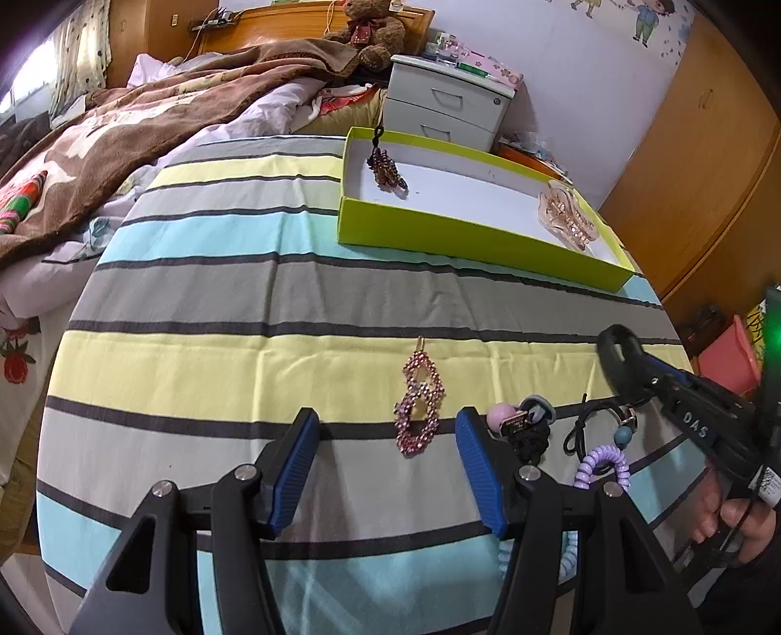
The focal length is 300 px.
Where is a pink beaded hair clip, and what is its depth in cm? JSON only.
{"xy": [429, 391], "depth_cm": 13.9}
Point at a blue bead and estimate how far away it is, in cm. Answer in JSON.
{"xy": [622, 437], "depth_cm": 14.0}
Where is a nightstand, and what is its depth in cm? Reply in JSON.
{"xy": [432, 100], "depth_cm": 71.5}
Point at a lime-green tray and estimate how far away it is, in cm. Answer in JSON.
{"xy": [489, 183], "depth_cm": 28.1}
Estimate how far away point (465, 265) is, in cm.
19.5
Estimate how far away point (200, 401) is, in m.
0.113
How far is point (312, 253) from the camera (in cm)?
17.3
